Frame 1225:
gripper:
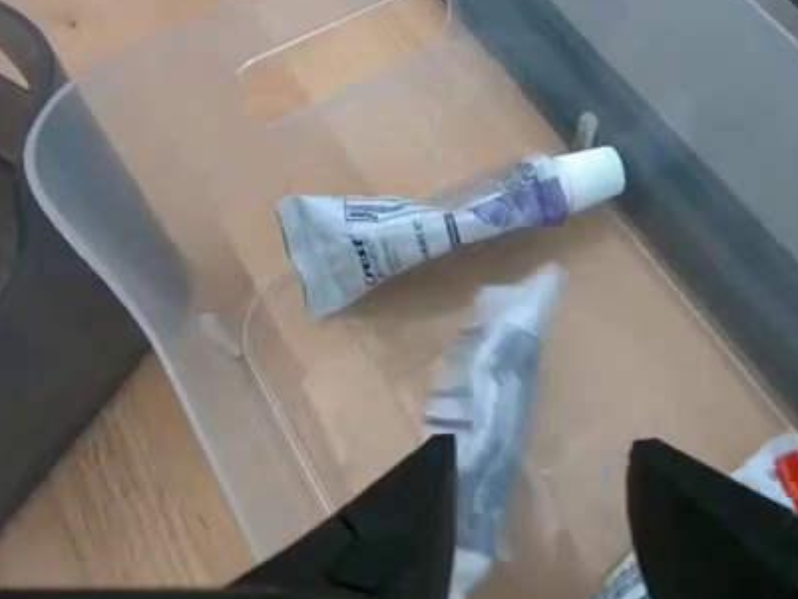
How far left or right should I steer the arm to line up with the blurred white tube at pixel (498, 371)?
left: 0.005 m
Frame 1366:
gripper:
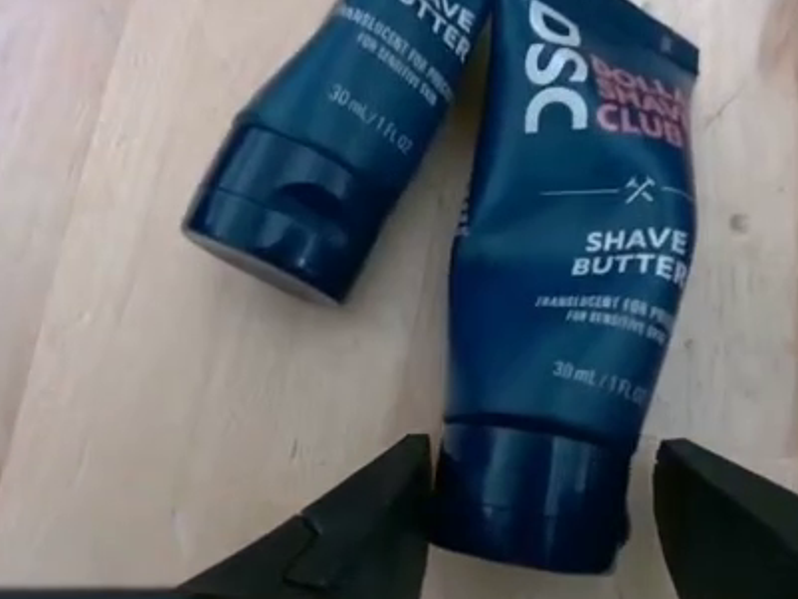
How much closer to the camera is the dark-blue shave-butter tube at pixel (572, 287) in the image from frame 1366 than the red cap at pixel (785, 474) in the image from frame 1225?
0.062 m
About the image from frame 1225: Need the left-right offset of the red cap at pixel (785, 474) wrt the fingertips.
right: 0.063 m
